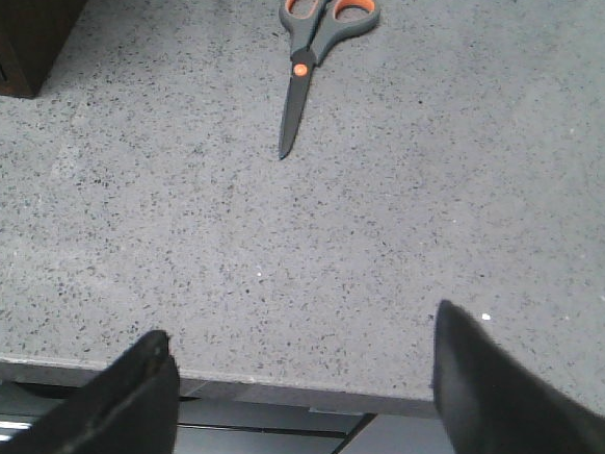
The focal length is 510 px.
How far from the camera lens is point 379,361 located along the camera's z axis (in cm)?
27.0

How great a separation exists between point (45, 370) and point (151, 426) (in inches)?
7.47

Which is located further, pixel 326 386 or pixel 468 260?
pixel 468 260

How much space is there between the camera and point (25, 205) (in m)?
0.295

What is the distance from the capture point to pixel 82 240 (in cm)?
28.7

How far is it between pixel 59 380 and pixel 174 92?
199 mm

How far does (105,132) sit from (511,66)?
0.316 meters

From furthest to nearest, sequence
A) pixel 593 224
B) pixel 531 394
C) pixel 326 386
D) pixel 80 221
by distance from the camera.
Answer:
pixel 593 224 → pixel 80 221 → pixel 326 386 → pixel 531 394

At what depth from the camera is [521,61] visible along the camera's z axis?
421mm

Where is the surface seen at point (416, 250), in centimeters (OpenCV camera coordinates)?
(6.9, 1.4, 31.0)

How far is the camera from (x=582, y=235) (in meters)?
0.330

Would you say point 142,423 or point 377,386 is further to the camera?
point 377,386

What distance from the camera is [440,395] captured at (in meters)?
0.113

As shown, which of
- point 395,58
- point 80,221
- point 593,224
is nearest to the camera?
point 80,221

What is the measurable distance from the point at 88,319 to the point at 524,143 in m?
0.308

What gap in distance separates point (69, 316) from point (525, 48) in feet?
1.310

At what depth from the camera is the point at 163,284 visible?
0.916 feet

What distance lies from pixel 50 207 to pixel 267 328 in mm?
144

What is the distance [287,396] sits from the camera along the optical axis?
10.51 inches

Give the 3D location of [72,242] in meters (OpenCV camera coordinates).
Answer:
(-0.128, 0.008, 0.286)

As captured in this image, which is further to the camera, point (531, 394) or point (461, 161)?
point (461, 161)

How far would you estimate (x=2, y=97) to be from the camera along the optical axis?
1.098ft

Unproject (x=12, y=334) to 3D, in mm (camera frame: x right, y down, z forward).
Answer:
(-144, 53, 256)
